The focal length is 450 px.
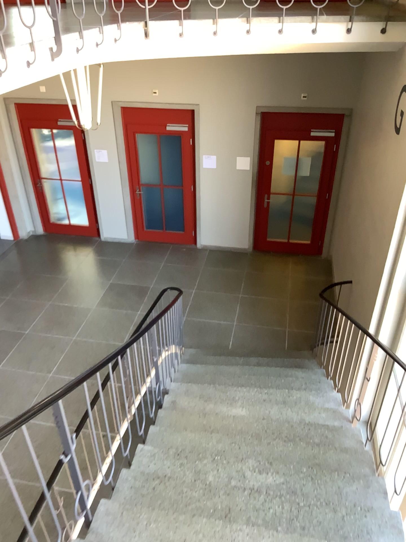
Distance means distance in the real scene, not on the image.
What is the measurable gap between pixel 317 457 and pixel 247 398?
108 centimetres

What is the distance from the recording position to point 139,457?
3.03 meters

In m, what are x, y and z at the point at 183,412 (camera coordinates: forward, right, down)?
(3.74, -0.15, 1.22)

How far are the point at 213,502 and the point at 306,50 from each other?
365cm

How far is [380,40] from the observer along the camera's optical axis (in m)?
3.91

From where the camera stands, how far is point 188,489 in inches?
104

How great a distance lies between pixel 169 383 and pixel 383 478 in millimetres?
2007

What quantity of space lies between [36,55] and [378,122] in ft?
11.3

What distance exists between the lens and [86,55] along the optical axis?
3230mm

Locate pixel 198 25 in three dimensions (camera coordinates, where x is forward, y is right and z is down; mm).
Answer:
(3803, -28, -2019)

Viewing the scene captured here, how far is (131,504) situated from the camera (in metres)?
2.46

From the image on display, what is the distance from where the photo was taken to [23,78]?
2.58 metres

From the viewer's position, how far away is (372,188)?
186 inches

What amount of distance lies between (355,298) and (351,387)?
3.79 feet

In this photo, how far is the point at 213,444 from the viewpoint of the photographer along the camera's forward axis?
10.6 ft

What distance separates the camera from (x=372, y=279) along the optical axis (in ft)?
14.2

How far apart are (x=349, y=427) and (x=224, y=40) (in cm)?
338

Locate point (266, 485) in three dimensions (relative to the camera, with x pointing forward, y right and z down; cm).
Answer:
(273, 39, 133)
